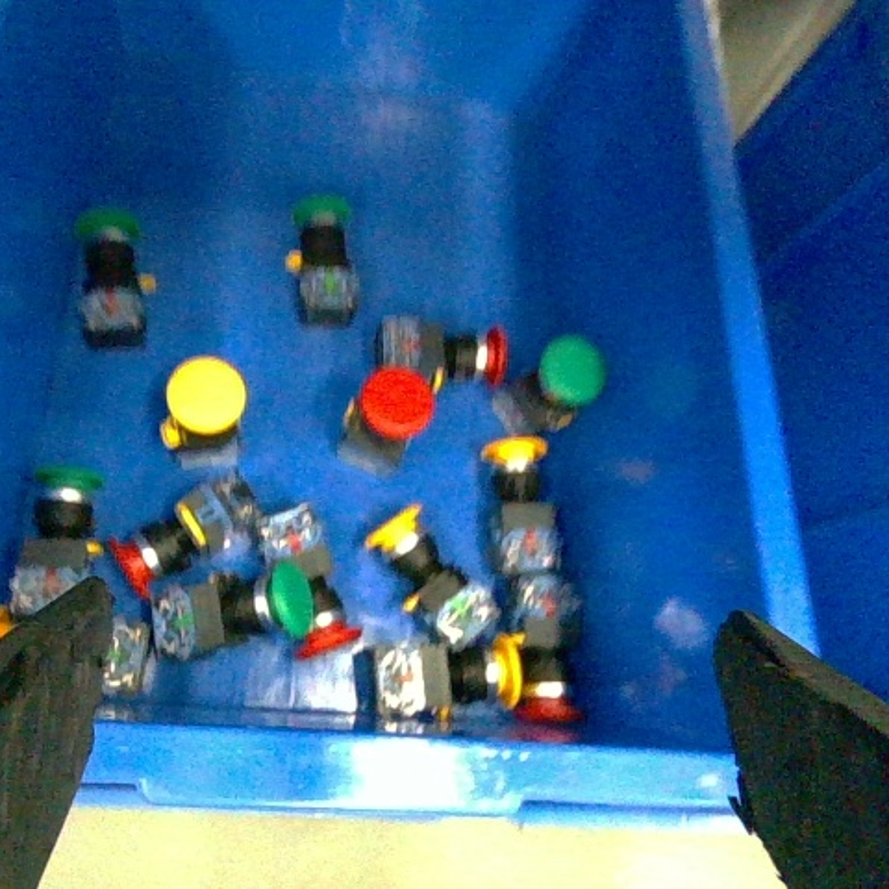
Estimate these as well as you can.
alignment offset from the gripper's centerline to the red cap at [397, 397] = right: 1.8 cm and down: 9.3 cm
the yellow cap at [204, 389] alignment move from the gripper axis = left: 7.8 cm and down: 8.5 cm
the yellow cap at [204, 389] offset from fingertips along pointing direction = 25.5 cm
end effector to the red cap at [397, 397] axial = 26.2 cm
